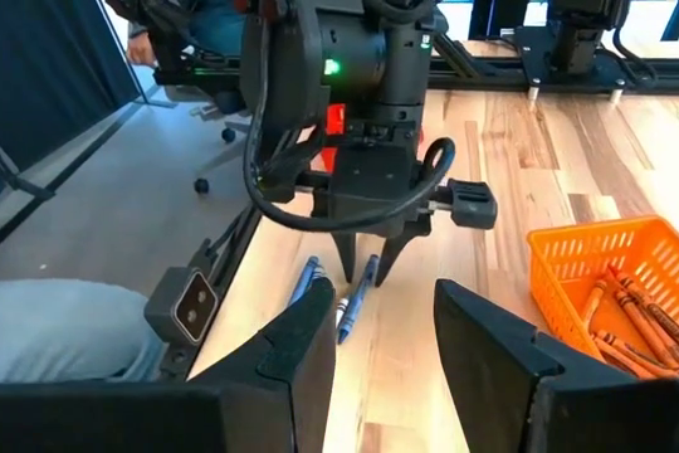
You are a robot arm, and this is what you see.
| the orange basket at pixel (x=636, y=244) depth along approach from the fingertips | 0.21 meters |
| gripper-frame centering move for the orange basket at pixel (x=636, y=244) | right 0.22 meters and down 0.07 meters |
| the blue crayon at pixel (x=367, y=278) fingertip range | 0.25 meters |
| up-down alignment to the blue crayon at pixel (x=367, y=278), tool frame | down 0.11 meters |
